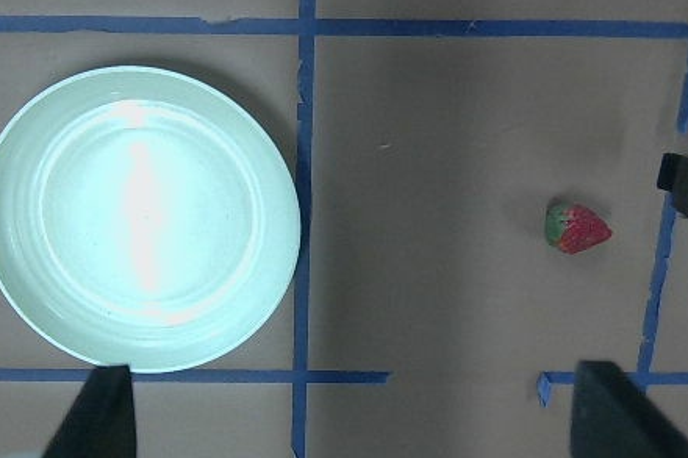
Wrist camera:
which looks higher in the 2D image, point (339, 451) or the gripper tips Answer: the gripper tips
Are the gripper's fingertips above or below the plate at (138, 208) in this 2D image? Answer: below
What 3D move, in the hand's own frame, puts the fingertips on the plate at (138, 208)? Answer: left by 12.0 cm, down by 2.7 cm and forward by 30.5 cm
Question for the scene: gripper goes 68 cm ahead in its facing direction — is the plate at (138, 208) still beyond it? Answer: no
